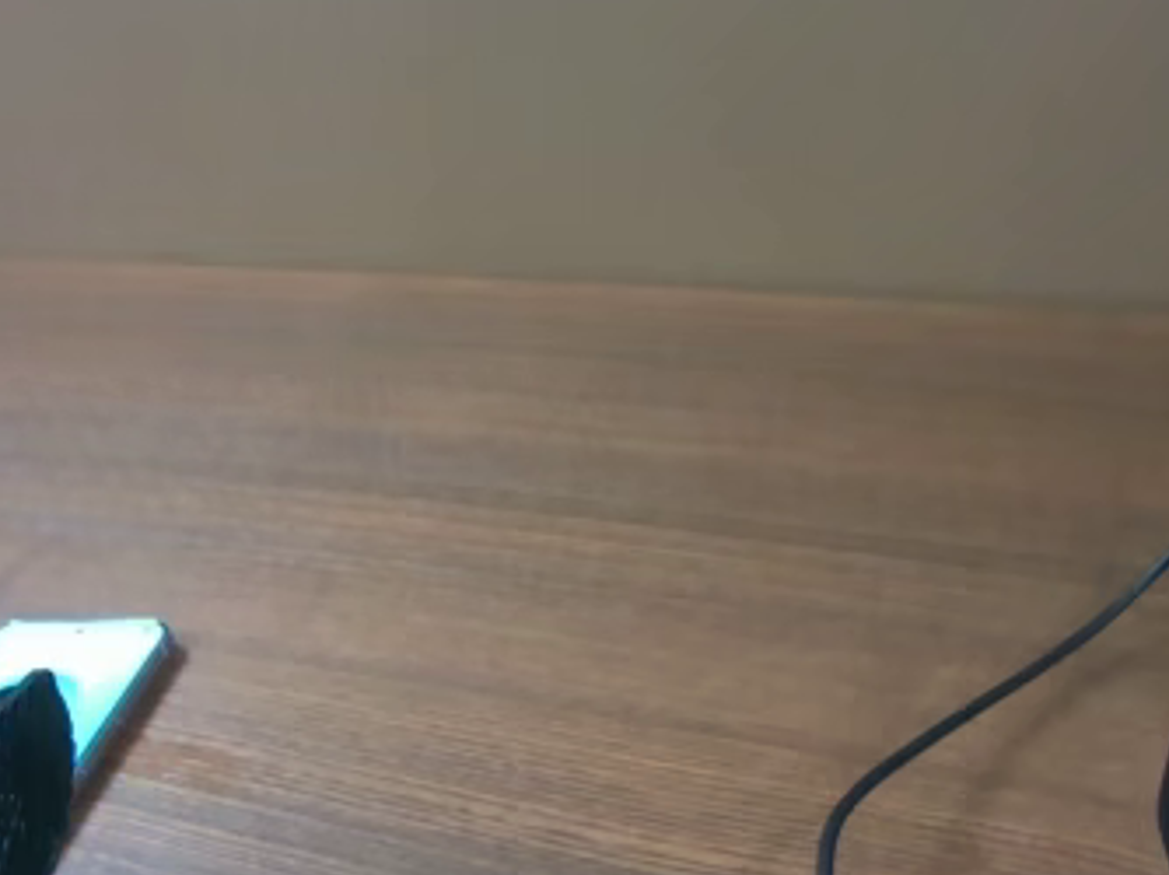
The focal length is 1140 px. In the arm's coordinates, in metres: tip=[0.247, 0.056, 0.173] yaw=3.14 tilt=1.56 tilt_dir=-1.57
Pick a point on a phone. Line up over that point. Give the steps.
Phone: pixel (106, 659)
Going straight down, the gripper lands: below the image
Error right in the image ~ -0.185 m
Error up in the image ~ 0.225 m
Image right, in the arm's axes = (cos(yaw), sin(yaw)) = (cos(3.14), sin(3.14)) = (-1.000, 0.002)
Image up, in the arm's axes = (-sin(yaw), cos(yaw)) = (-0.002, -1.000)
Move = error right * image right + error up * image up = -0.185 * (-1.000, 0.002) + 0.225 * (-0.002, -1.000) = (0.185, -0.225) m
Target = tip + move = (0.247, 0.056) + (0.185, -0.225) = (0.432, -0.169) m
Length of the move = sqrt(0.185**2 + (-0.225)**2) = 0.291 m
Lined up before moving (within 0.02 m)? 0.291 >= 0.02, so no
